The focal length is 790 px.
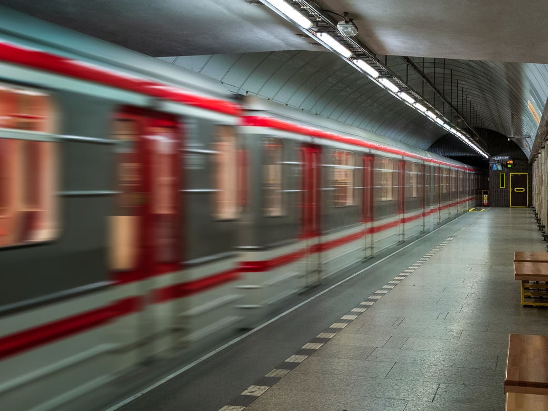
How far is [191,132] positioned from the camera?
6886 mm

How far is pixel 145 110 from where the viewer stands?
5958mm

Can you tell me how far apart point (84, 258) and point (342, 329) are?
4.86 meters

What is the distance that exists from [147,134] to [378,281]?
825 cm

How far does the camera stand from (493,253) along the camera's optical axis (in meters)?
19.4

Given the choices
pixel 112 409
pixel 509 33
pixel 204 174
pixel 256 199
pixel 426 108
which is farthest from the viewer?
pixel 426 108

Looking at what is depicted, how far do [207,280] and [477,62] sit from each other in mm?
17747

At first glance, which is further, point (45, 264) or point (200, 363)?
point (200, 363)

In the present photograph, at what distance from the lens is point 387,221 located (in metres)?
18.9

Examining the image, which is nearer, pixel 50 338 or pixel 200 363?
pixel 50 338

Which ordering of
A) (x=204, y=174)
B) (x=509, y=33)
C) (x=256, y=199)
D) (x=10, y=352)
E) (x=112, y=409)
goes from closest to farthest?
(x=10, y=352)
(x=112, y=409)
(x=204, y=174)
(x=256, y=199)
(x=509, y=33)

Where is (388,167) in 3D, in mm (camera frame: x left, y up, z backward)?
(-2677, 916, -18899)

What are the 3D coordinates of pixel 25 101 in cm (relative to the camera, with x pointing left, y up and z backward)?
(142, 60, -438)

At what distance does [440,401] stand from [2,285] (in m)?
3.80

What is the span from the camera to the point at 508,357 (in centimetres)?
590

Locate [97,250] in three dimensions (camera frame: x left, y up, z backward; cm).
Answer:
(118, -30, -521)

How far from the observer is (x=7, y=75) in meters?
4.21

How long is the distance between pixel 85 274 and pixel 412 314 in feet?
20.6

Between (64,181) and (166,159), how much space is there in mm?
1703

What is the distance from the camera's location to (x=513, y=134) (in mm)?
44162

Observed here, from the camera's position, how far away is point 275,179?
31.3 ft

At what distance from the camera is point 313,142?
37.8 ft

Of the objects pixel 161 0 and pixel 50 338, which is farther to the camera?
pixel 161 0
